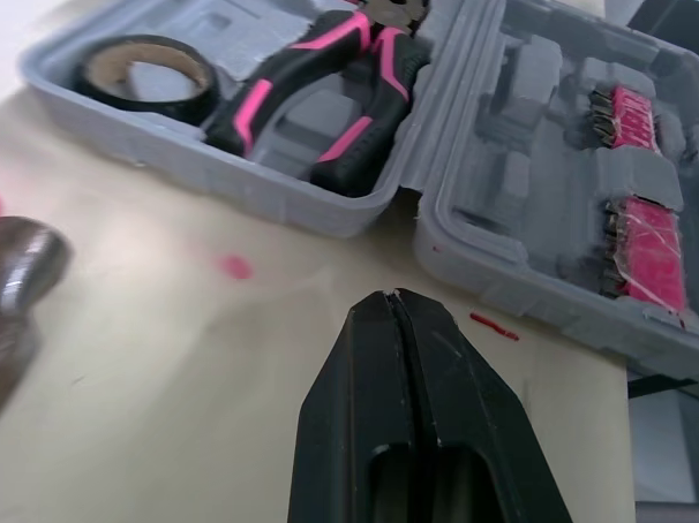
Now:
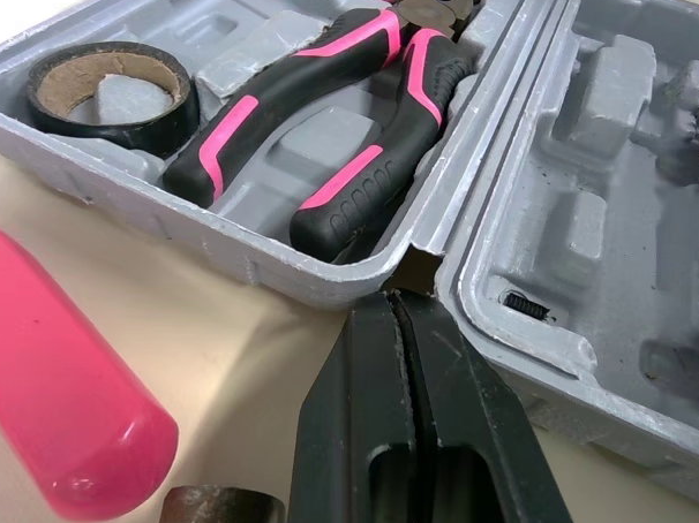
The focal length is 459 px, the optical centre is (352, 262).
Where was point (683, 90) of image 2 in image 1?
[581, 79]
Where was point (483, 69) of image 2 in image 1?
[436, 60]
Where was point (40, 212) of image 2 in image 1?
[94, 175]
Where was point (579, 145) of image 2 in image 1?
[509, 119]
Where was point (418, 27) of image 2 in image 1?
[382, 25]
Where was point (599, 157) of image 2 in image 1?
[523, 128]
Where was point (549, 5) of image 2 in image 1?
[482, 9]
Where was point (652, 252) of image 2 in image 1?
[561, 195]
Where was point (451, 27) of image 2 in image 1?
[408, 26]
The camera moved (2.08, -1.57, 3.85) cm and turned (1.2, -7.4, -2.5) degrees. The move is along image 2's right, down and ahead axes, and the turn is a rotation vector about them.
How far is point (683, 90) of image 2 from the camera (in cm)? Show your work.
Same point in image 1: (581, 79)
Lens distortion: small
Without the rotation = (581, 79) rotated by (-1.2, 7.4, 2.5) degrees = (667, 88)
Parallax in x = 667 − 683 = -16 px
Pixels from centre = 667 − 352 = 315 px
Depth = (focal length × move right − pixels from centre × move ahead) ÷ parallax = (459 × 2.08 − 315 × 3.85) ÷ (-16) = (954.72 − 1212.75) ÷ (-16) = -258.03 ÷ (-16) = 16.1 cm
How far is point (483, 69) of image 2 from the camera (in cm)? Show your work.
Same point in image 1: (436, 60)
Lens distortion: small
Without the rotation = (436, 60) rotated by (-1.2, 7.4, 2.5) degrees = (507, 70)
Parallax in x = 507 − 483 = 24 px
Pixels from centre = 507 − 352 = 155 px
Depth = (focal length × move right − pixels from centre × move ahead) ÷ parallax = (459 × 2.08 − 155 × 3.85) ÷ 24 = (954.72 − 596.75) ÷ 24 = 357.97 ÷ 24 = 14.9 cm
